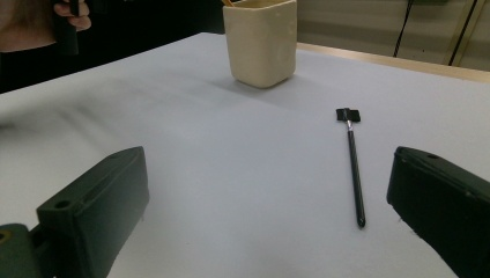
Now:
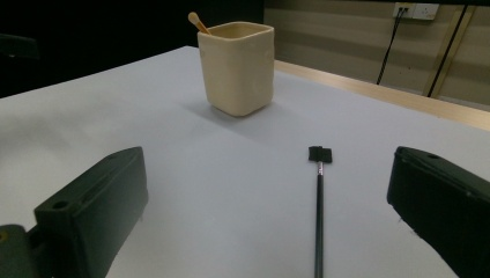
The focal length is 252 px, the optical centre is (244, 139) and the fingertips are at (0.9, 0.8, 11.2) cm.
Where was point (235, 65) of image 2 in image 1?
[261, 34]
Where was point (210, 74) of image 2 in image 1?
[236, 47]
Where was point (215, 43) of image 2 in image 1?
[241, 14]
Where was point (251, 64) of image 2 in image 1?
[275, 33]
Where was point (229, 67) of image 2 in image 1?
[255, 37]
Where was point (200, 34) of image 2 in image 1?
[225, 7]
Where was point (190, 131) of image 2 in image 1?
[217, 102]
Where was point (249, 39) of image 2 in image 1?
[274, 9]
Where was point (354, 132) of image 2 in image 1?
[378, 96]
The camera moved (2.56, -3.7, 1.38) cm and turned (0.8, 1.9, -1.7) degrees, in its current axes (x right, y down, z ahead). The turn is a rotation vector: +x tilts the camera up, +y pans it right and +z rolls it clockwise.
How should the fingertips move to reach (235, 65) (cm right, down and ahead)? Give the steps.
Same point in image 1: (261, 34)
Lens distortion: small
Without the rotation = (261, 34) rotated by (-0.8, -1.9, 1.7) degrees = (256, 39)
Disparity in y = 39 − 65 = -26 px
Pixels from centre = 39 − 139 = -100 px
Depth = (focal length × move down − pixels from centre × move ahead) / disparity = (252 × (-3.7) − (-100) × 1.38) / (-26) = (-932.4 − (-138)) / (-26) = -794.4 / (-26) = 30.6 cm
Right of the camera = (x − centre x) × depth / focal length = (235 − 244) × 30.6 / 252 = -1.1 cm
Down from the camera = (y − centre y) × depth / focal length = (65 − 139) × 30.6 / 252 = -9.0 cm
Offset = (right, down, depth) − fingertips = (-1.1, -9.0, 30.6) − (0.9, 0.8, 11.2) = (-2.0, -9.8, 19.4) cm
Between the fingers? no
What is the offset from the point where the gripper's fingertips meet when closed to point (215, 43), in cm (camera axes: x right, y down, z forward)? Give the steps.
Same point in image 1: (241, 14)
Lens distortion: small
Without the rotation = (241, 14) rotated by (-0.8, -1.9, 1.7) degrees = (236, 18)
Disparity in y = 18 − 43 = -25 px
Pixels from centre = 18 − 139 = -121 px
Depth = (focal length × move down − pixels from centre × move ahead) / disparity = (252 × (-3.7) − (-121) × 1.38) / (-25) = (-932.4 − (-166.98)) / (-25) = -765.42 / (-25) = 30.6 cm
Right of the camera = (x − centre x) × depth / focal length = (215 − 244) × 30.6 / 252 = -3.5 cm
Down from the camera = (y − centre y) × depth / focal length = (43 − 139) × 30.6 / 252 = -11.7 cm
Offset = (right, down, depth) − fingertips = (-3.5, -11.7, 30.6) − (0.9, 0.8, 11.2) = (-4.4, -12.5, 19.4) cm
Between the fingers? no
